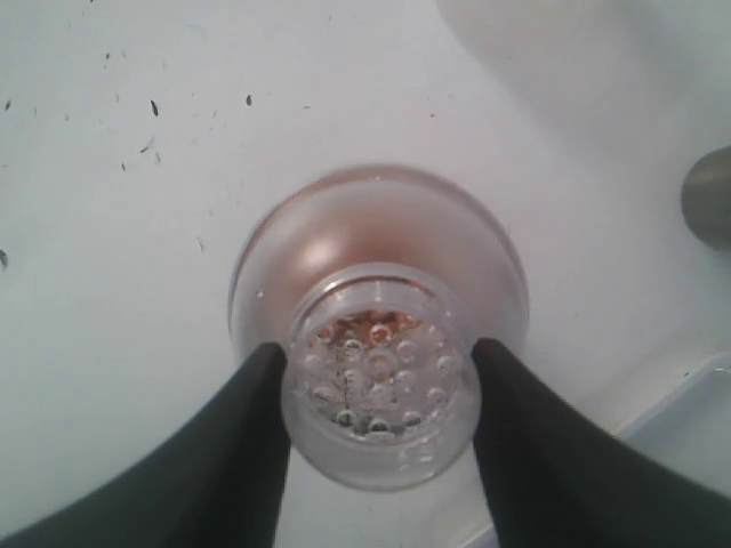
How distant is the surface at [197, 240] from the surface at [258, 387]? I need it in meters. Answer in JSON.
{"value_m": 0.230}
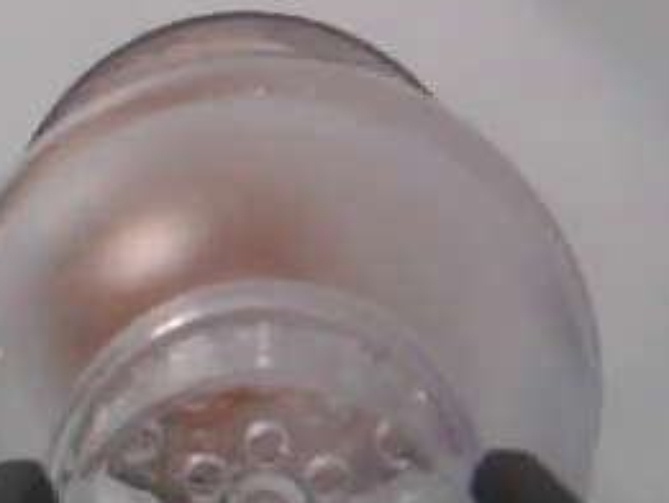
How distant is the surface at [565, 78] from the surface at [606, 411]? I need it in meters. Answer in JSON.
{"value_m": 0.099}
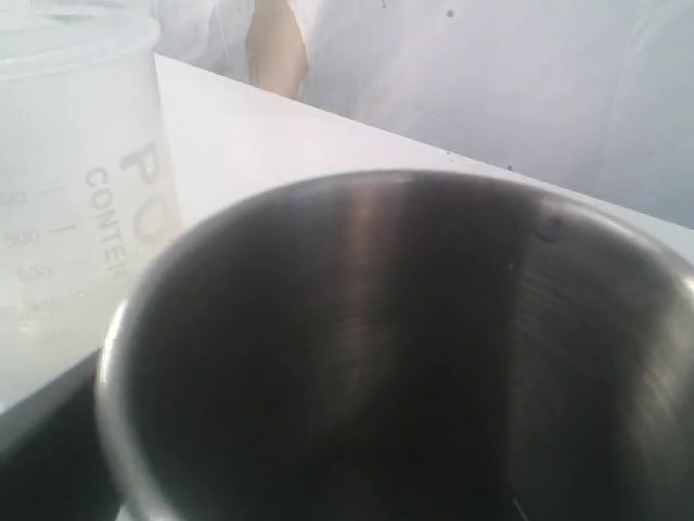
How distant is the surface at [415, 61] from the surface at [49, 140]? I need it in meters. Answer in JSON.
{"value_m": 0.384}
